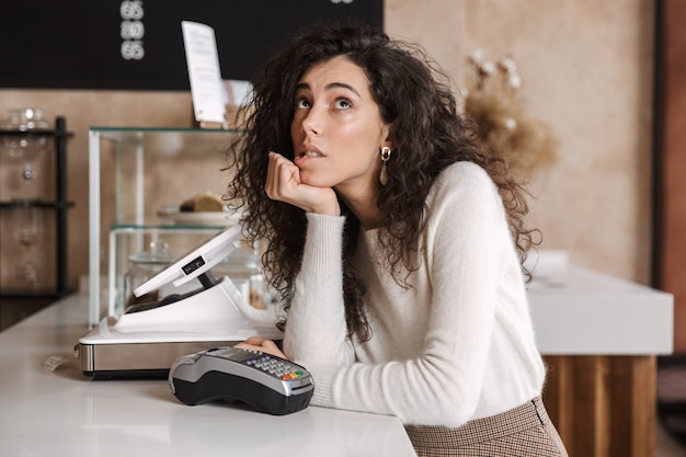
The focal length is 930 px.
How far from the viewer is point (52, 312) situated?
2.27m

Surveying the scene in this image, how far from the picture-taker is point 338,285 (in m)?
1.33

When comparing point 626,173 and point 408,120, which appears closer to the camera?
point 408,120

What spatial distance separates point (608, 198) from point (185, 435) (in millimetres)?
3348

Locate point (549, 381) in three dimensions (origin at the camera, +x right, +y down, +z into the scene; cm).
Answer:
(58, 43, 258)

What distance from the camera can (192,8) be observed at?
8.82 feet

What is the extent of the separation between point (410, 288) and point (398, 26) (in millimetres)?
1526

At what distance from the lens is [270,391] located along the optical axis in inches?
45.8

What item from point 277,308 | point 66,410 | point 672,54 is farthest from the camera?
point 672,54

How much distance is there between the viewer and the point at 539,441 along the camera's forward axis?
52.6 inches

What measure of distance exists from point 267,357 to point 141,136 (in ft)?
3.76

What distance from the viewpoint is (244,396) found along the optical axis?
3.87 ft

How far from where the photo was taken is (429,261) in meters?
1.27

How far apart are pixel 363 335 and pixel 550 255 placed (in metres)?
2.11

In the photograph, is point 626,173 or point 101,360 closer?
point 101,360

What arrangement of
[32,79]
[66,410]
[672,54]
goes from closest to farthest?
[66,410] < [32,79] < [672,54]

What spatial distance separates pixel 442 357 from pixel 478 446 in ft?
0.69

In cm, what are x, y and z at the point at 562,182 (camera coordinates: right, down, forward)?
(98, -20, 412)

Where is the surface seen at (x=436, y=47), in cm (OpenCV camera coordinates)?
(27, -52, 268)

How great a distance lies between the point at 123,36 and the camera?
8.75 ft

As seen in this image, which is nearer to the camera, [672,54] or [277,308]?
[277,308]

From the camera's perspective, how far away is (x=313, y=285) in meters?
1.32

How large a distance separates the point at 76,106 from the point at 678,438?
92.1 inches
